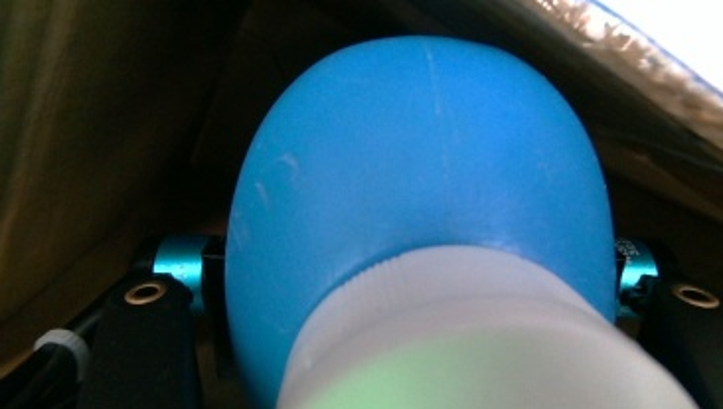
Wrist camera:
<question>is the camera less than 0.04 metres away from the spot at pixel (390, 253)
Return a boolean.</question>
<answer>False</answer>
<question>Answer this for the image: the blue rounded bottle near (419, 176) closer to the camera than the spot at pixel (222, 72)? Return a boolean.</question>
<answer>True</answer>
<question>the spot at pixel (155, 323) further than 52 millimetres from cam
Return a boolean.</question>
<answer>True</answer>
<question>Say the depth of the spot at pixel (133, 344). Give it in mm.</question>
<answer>Maybe 76 millimetres.</answer>
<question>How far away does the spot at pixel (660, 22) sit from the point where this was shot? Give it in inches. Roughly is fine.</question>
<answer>Its depth is about 8 inches.</answer>
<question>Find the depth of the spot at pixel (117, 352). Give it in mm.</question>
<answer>74 millimetres, roughly.</answer>
